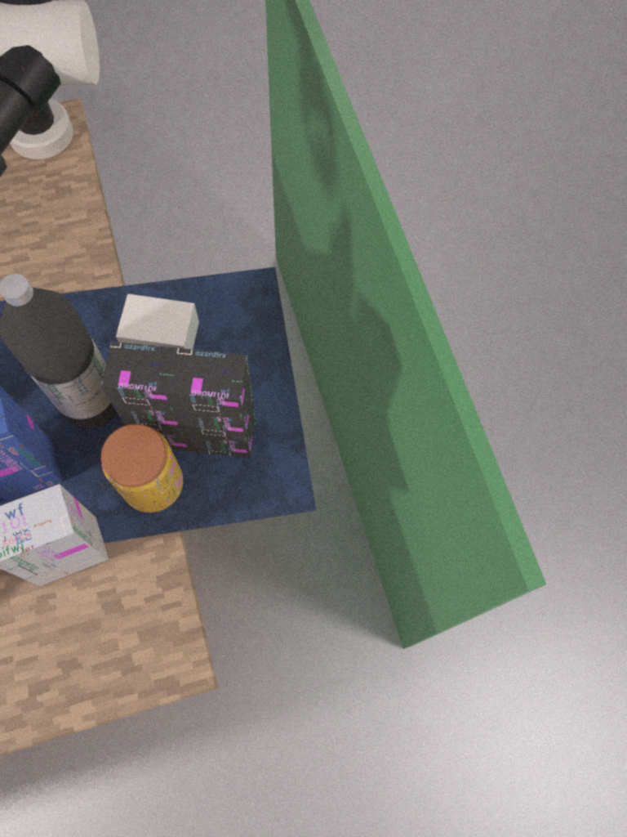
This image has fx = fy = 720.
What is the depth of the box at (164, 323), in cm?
101.9
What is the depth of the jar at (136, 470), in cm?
87.9
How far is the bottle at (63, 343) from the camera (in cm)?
85.0
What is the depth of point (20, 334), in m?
0.793
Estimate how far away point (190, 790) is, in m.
1.431
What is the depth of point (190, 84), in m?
2.104
